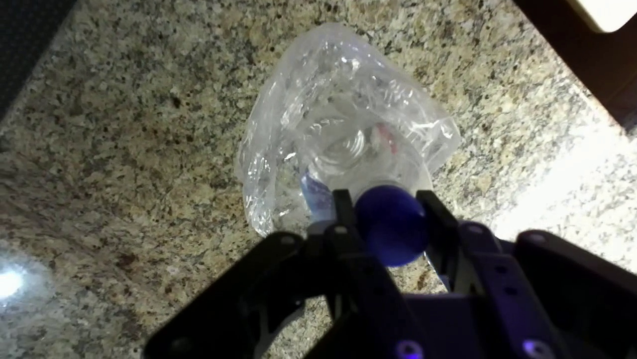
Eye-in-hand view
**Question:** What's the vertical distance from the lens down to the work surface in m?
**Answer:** 0.417

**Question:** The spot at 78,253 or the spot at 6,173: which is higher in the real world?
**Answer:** spot at 78,253

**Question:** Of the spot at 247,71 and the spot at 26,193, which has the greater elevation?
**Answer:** spot at 26,193

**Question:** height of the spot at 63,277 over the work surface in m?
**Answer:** 0.115

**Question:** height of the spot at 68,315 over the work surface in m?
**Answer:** 0.115

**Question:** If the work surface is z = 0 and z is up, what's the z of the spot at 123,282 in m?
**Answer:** 0.103

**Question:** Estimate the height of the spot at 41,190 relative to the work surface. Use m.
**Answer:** 0.036

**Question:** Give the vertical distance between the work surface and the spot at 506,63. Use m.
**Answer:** 0.000

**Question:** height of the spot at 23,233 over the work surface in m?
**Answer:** 0.110

